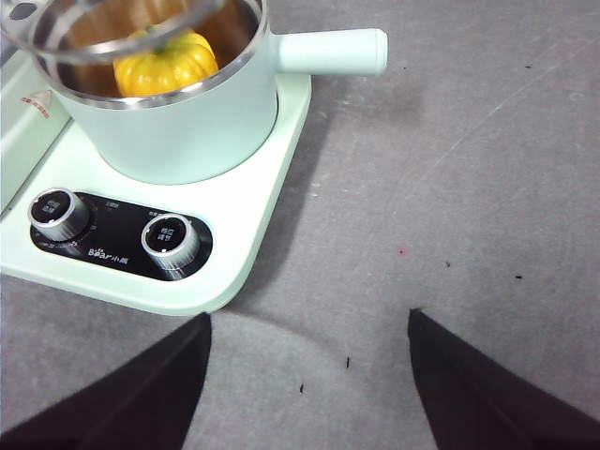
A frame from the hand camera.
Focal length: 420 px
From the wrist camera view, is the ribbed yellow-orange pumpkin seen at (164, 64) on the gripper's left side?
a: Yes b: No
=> a
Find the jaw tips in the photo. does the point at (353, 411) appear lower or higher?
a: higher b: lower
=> b
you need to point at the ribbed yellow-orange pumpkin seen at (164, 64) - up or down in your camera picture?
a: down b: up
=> b
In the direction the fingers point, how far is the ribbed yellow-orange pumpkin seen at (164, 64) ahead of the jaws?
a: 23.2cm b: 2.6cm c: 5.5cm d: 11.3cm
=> a
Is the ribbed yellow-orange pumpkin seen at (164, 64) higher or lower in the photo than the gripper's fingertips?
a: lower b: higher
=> b
